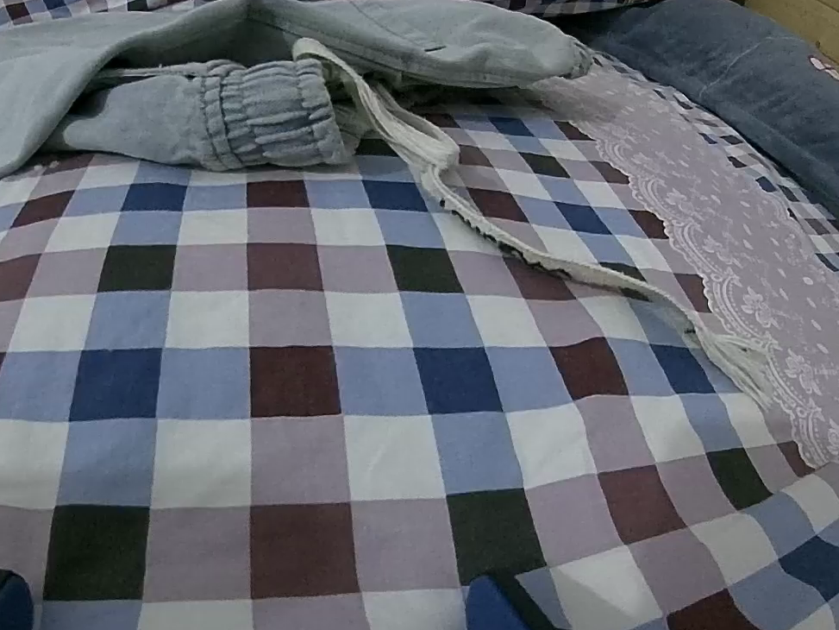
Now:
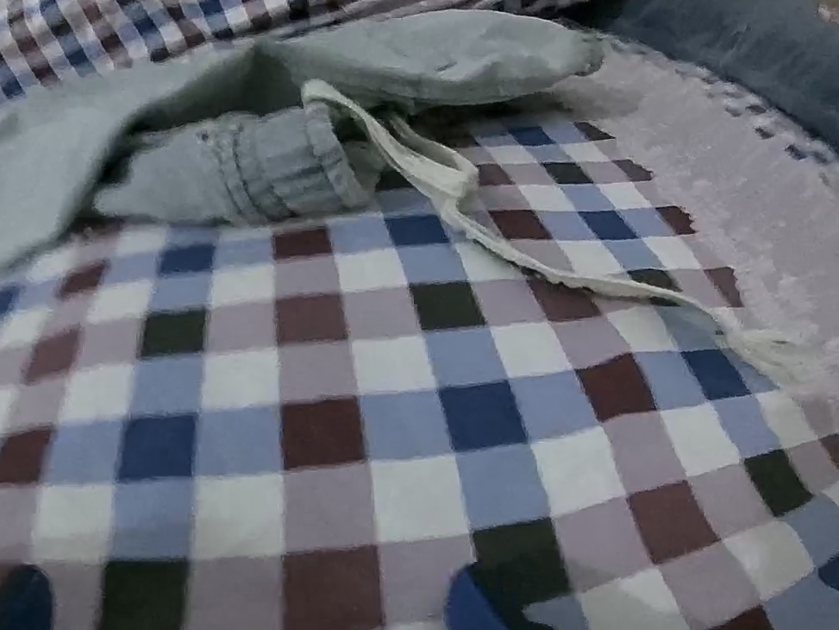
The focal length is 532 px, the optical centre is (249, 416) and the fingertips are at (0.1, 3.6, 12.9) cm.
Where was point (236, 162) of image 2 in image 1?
[220, 104]
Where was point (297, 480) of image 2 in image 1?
[266, 429]
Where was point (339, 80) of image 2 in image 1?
[330, 43]
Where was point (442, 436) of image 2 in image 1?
[418, 396]
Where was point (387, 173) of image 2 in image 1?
[368, 138]
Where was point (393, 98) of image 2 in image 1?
[382, 69]
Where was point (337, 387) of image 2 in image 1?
[311, 337]
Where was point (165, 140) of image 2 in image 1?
[147, 76]
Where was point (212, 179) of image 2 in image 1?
[192, 118]
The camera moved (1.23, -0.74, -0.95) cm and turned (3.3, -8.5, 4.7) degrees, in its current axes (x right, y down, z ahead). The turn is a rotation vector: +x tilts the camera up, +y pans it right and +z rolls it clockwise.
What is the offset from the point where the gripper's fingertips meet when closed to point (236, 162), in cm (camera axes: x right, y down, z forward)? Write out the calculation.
In image 1: (220, 104)
Lens distortion: too large to triangulate
Depth by eye ~ 21.1 cm
Right of the camera ~ -0.6 cm
Down from the camera ~ -11.0 cm
From the fingertips = (right, down, depth) - fingertips = (-0.6, -11.0, 21.1) - (0.1, 3.6, 12.9) = (-0.7, -14.6, 8.2) cm
Between the fingers? no
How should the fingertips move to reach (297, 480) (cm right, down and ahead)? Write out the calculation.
In image 1: (266, 429)
Lens distortion: small
Without the rotation = (266, 429) rotated by (-3.3, 8.5, -4.7) degrees = (348, 455)
Parallax in x = 348 - 297 = 51 px
Pixels from centre = 348 - 249 = 99 px
Depth = (focal length * move right - pixels from centre * move ahead) / parallax = (532 * 1.23 - 99 * (-0.95)) / 51 = (654.36 - (-94.05)) / 51 = 748.41 / 51 = 14.7 cm
Right of the camera = (x - centre x) * depth / focal length = (297 - 249) * 14.7 / 532 = 1.3 cm
Down from the camera = (y - centre y) * depth / focal length = (480 - 416) * 14.7 / 532 = 1.8 cm
From the fingertips = (right, down, depth) - fingertips = (1.3, 1.8, 14.7) - (0.1, 3.6, 12.9) = (1.2, -1.8, 1.8) cm
Between the fingers? no
